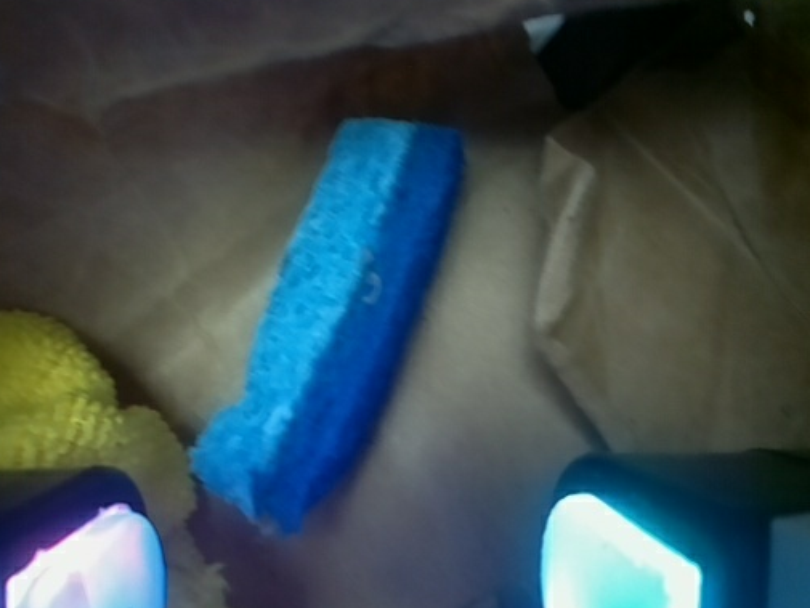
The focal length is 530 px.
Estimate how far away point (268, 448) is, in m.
0.07
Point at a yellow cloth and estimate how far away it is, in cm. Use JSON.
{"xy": [20, 398], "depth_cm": 8.0}
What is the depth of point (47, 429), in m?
0.07
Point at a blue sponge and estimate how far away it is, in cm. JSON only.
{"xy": [358, 262], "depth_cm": 8.0}
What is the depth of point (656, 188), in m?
0.10
